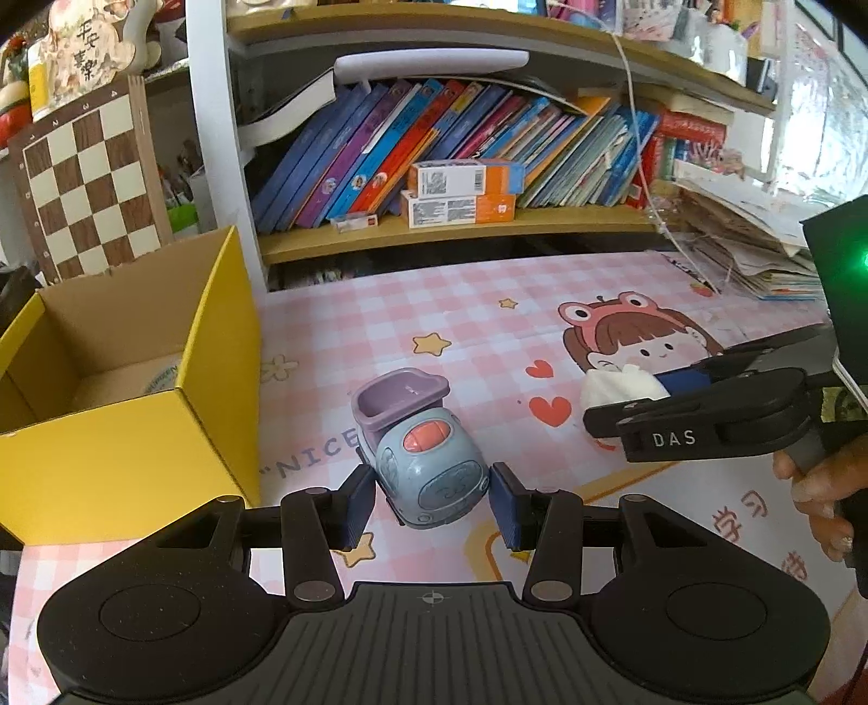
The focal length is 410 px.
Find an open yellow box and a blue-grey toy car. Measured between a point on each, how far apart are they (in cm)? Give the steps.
Open yellow box: at (124, 461), depth ≈ 16.2 cm
Blue-grey toy car: at (429, 467), depth ≈ 13.0 cm
Difference in the image plane ≈ 16.1 cm
Depth difference = 16.2 - 13.0 = 3.2 cm
Total distance = √(difference in the image plane² + depth difference²) = √(16.1² + 3.2²) = 16.4 cm
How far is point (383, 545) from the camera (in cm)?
22.2
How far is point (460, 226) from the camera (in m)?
0.500
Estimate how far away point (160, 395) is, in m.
0.148
